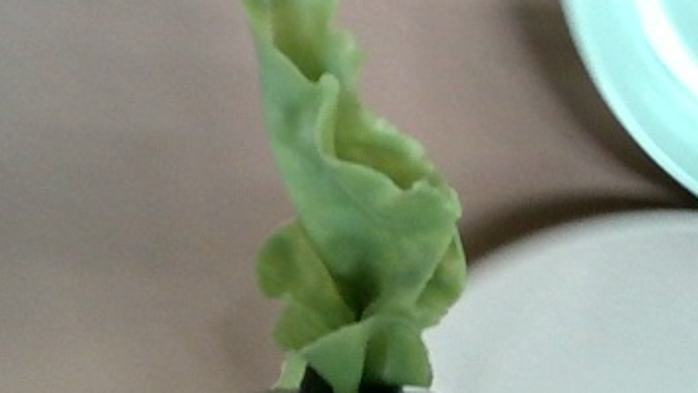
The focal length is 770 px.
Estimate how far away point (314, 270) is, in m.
0.136
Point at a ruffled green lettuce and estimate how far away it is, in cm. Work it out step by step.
Location: (355, 225)
Edge pixels: (349, 36), (366, 383)
Size in the image = √((366 - 349)² + (383 - 36)²) = 347 px
Real size ≈ 6.0 cm
Distance = focal length · real size / size in the image = 770 · 6.0 / 347 = 13.3 cm
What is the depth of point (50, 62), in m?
0.236
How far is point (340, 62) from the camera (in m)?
0.134
